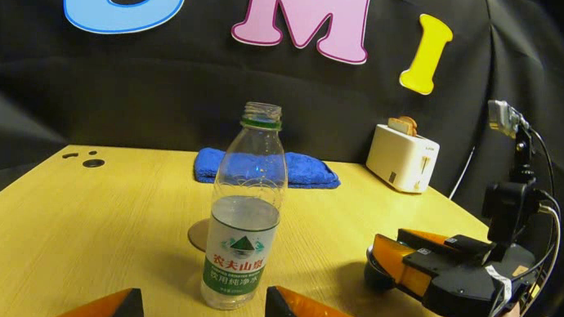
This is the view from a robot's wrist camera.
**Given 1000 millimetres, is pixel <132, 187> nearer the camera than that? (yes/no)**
yes

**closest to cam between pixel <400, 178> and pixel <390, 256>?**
pixel <390, 256>

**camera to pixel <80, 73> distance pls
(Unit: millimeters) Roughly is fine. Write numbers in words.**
four hundred forty-eight millimetres

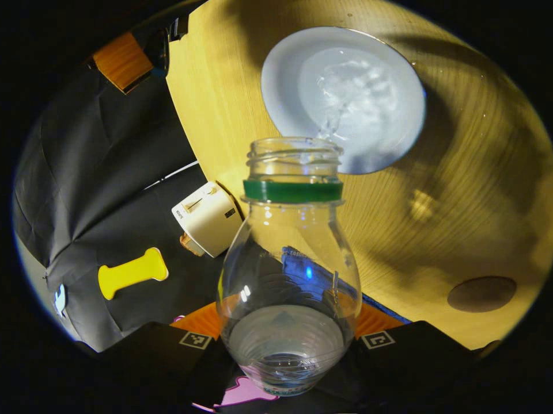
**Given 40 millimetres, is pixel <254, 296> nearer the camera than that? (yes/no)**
no

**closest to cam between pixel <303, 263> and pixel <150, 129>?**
pixel <303, 263>

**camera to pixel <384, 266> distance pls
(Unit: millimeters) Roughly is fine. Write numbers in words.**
two hundred millimetres

